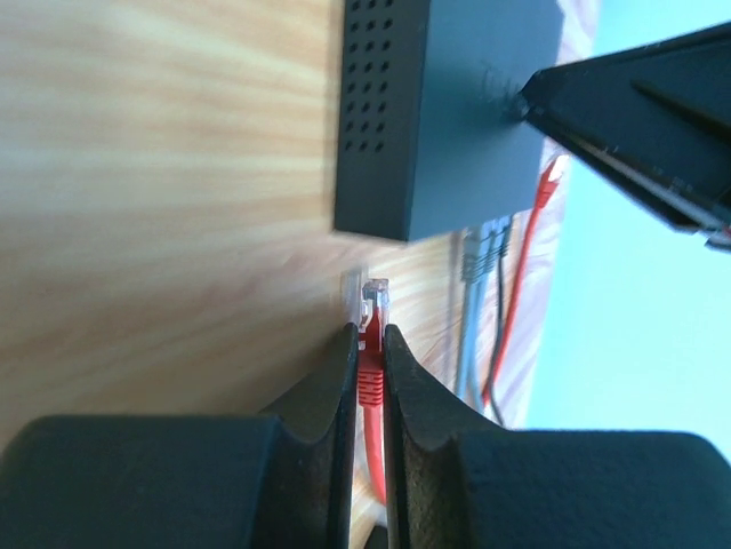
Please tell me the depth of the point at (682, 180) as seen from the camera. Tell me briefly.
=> I'd say 5.5 inches.
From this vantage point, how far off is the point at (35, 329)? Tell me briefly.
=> The depth is 2.7 inches.
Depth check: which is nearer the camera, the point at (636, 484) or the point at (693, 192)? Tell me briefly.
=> The point at (636, 484), by the look of it.
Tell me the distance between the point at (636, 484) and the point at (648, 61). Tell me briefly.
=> It comes to 6.2 inches.
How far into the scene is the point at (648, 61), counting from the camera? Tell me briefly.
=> Depth: 5.6 inches.
